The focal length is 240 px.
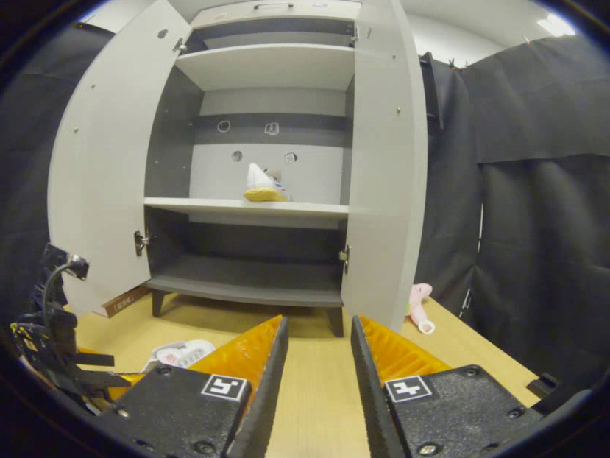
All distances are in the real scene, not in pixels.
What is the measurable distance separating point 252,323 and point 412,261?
0.428m

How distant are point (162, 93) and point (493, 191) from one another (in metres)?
1.120

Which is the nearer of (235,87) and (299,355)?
(299,355)

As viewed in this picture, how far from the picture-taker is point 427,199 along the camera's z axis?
0.801 m

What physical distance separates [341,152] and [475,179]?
24.36 inches

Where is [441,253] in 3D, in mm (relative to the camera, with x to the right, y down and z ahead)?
(551, 115, 834)

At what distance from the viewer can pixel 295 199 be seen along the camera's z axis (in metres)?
0.643

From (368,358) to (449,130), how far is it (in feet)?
3.337

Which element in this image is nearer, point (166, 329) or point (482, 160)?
point (166, 329)

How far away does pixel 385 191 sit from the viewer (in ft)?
0.727

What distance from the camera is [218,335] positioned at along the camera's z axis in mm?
421

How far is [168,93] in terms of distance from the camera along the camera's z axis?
1.237 ft

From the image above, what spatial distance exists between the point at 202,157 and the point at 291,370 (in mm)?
647

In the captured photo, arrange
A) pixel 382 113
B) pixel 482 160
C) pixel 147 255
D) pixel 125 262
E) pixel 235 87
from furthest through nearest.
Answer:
pixel 482 160 → pixel 235 87 → pixel 147 255 → pixel 125 262 → pixel 382 113

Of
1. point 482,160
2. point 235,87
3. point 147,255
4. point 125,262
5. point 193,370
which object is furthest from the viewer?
point 482,160

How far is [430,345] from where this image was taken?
1.276ft

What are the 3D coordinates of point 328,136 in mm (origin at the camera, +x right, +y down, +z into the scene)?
(64, -295, 616)

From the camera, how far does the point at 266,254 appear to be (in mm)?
662

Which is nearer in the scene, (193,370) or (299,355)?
(193,370)

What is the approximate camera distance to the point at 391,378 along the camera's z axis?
72mm

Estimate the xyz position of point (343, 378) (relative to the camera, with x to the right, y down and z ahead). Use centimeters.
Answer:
(6.1, 28.5, 31.6)

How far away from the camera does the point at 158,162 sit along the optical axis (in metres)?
0.430

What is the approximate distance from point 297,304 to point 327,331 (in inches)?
5.23
